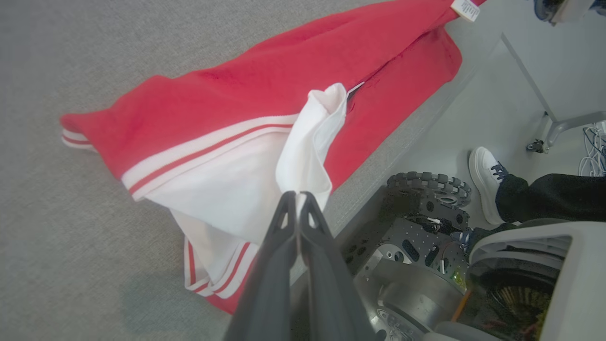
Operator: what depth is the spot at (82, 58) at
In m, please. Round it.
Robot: It's about 0.16m away.
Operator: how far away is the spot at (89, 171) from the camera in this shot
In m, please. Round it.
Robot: 0.16m from the camera.
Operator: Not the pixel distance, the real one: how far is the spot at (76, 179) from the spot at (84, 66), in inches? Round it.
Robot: Straight line: 3in.
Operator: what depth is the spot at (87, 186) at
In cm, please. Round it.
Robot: Looks like 15cm.
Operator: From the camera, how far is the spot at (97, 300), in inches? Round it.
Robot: It's 6in away.
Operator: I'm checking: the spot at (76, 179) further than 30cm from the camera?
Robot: No
